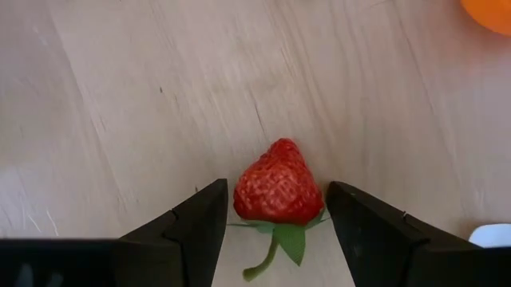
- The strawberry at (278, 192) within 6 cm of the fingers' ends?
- yes
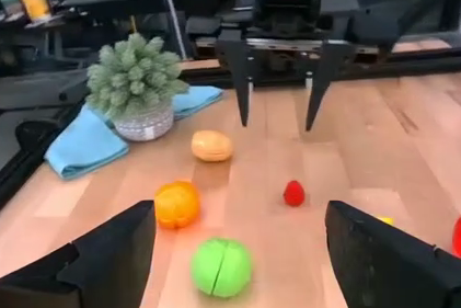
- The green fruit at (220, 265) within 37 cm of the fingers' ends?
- yes
